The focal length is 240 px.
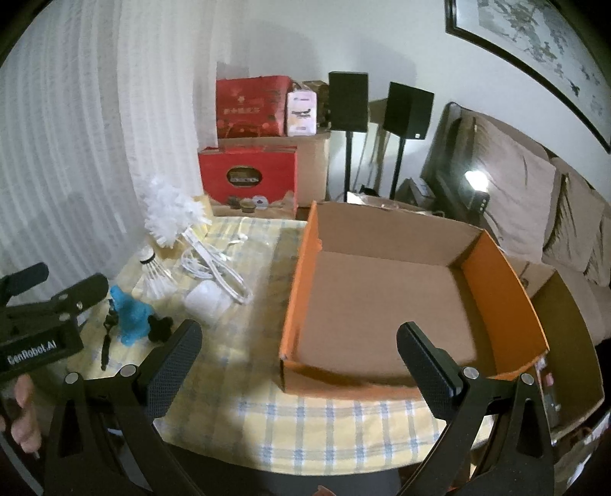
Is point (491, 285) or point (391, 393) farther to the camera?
point (491, 285)

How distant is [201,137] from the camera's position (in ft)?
2.20

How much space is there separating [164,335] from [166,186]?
0.23m

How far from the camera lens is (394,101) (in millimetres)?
720

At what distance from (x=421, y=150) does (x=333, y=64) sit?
580 mm

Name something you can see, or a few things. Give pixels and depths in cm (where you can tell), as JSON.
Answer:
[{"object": "empty orange box", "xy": [401, 305], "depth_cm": 30.2}, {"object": "brown open carton", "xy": [565, 336]}]

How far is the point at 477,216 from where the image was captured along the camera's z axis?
1.816 feet

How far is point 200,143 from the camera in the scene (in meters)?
0.68

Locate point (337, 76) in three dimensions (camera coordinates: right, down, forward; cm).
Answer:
(12.3, -58.1, 60.7)

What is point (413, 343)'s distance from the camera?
0.273 ft

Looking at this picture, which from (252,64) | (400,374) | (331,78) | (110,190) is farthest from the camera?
(252,64)

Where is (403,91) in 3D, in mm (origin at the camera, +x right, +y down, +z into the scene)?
(387, -606, 665)

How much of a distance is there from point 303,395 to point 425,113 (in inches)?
38.27

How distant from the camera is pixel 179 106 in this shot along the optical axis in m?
0.43

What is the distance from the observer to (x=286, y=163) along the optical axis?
647 mm

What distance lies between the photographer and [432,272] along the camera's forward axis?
35.2 centimetres

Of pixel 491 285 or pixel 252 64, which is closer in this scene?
pixel 491 285

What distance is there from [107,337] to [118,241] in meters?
0.32
